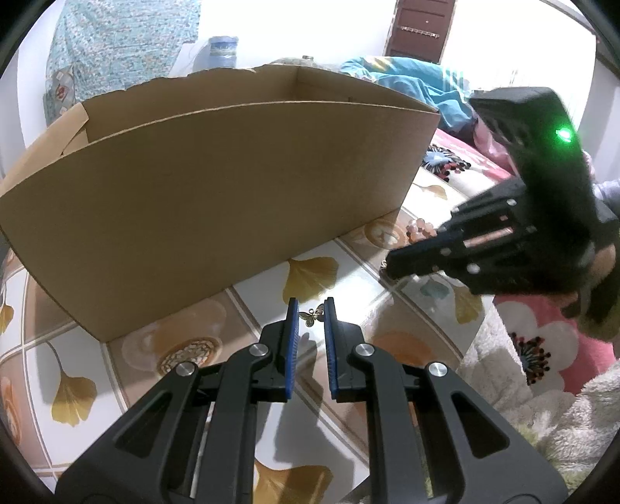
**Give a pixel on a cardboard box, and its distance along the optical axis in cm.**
217,201, 9.7 cm

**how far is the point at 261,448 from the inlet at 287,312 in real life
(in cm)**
no inlet in view

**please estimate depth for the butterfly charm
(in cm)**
14.7 cm

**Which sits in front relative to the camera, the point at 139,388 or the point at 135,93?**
the point at 139,388

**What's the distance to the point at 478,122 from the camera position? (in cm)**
47.2 cm

